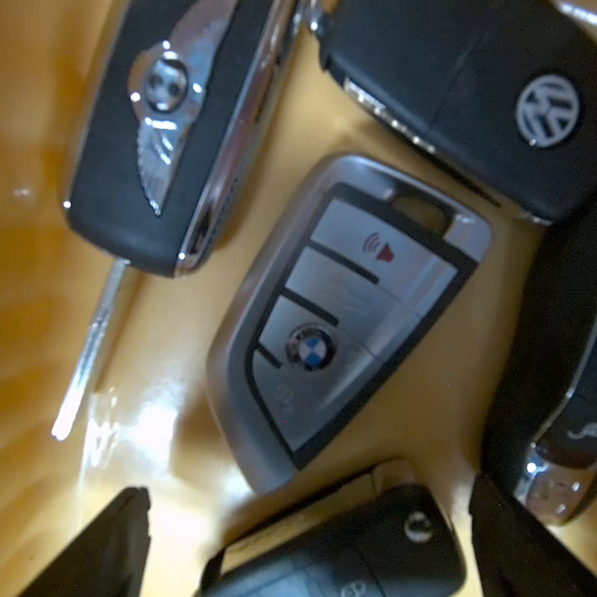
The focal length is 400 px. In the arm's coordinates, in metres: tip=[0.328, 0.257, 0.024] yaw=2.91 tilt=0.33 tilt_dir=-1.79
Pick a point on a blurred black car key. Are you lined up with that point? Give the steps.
Blurred black car key: pixel (334, 569)
Spot straight below the gripper: (303, 476)
Offset right in the image ≈ 0.007 m
Offset up in the image ≈ -0.011 m
Image right, in the arm's axes = (cos(yaw), sin(yaw)) = (cos(2.91), sin(2.91)) = (-0.973, 0.230)
Image up, in the arm's axes = (-sin(yaw), cos(yaw)) = (-0.230, -0.973)
Move = offset right × image right + offset up × image up = 0.007 × (-0.973, 0.230) + (-0.011) × (-0.230, -0.973) = (-0.004, 0.012) m
Goal = tip + move = (0.328, 0.257) + (-0.004, 0.012) = (0.324, 0.269) m
Distance to move = √((-0.004)² + 0.012²) = 0.013 m
Lined up (within 0.02 m)? 0.013 < 0.02, so yes
